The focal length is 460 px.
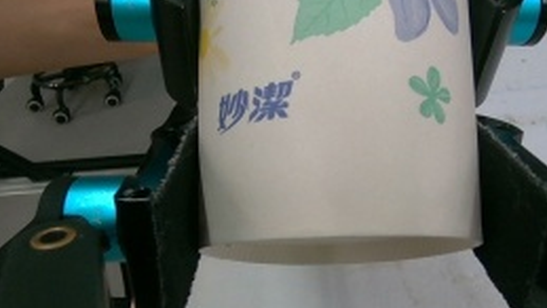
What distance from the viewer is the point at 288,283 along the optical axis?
0.842 feet

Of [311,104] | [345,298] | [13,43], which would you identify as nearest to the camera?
[311,104]

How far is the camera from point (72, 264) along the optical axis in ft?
0.213

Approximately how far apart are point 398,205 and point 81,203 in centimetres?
5.4

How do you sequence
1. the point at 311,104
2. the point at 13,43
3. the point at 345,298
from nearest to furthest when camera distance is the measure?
1. the point at 311,104
2. the point at 345,298
3. the point at 13,43

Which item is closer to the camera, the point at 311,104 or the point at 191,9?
the point at 311,104

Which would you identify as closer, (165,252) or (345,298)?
(165,252)

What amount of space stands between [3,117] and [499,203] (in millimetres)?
2206

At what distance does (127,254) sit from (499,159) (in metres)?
0.069

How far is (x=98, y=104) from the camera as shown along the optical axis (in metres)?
1.958

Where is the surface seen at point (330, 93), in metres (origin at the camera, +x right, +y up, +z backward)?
(0.009, 0.009, -0.072)

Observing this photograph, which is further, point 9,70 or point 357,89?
point 9,70

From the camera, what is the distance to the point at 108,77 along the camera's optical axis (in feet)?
6.459

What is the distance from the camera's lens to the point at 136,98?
197.7 centimetres

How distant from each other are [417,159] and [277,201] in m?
0.024

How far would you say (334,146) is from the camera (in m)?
0.072

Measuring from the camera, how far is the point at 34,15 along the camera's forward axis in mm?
281

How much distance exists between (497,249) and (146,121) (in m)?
1.788

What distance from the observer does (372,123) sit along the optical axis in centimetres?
7.2

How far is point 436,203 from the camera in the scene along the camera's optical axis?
76 mm

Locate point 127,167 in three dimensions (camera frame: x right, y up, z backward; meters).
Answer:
(-0.466, -0.045, -1.498)

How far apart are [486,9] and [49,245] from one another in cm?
11.0

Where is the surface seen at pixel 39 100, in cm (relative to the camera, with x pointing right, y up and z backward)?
(-95.9, 21.9, -193.6)
